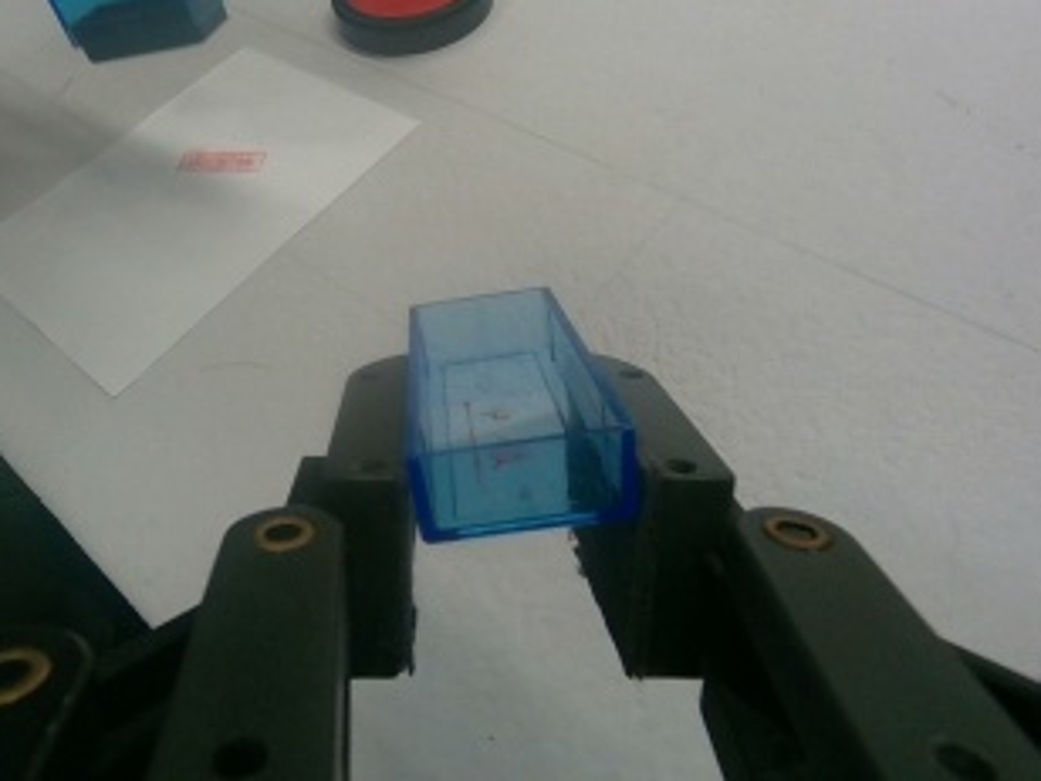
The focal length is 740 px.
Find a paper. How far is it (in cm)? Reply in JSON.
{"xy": [133, 248], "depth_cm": 26.5}
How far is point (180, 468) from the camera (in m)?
0.213
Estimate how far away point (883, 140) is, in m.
0.236
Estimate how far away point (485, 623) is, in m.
0.176
